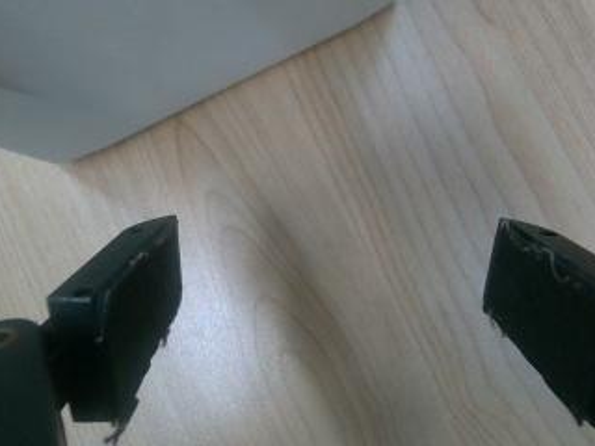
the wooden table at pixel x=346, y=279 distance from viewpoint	15.5 cm
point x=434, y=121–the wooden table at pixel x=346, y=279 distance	7.1 cm
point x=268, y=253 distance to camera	15.6 cm
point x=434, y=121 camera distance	15.8 cm
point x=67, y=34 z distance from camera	9.0 cm
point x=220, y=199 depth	15.7 cm
